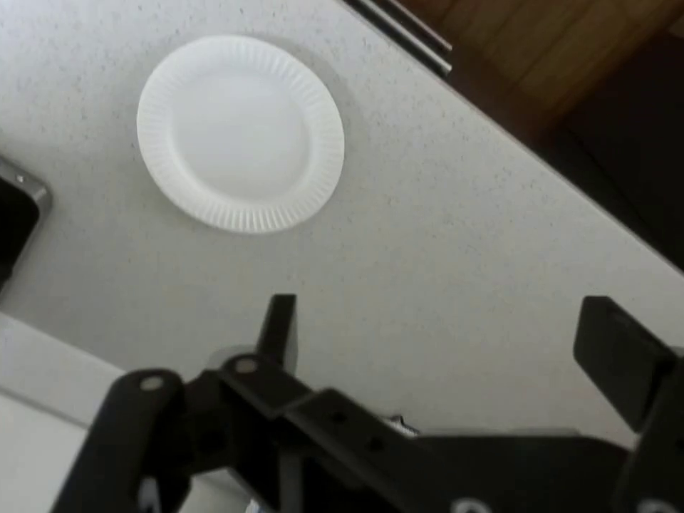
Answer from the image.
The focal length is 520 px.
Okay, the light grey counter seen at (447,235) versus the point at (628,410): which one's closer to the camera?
the point at (628,410)

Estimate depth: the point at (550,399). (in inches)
30.8 in

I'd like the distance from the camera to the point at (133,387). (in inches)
4.2 in

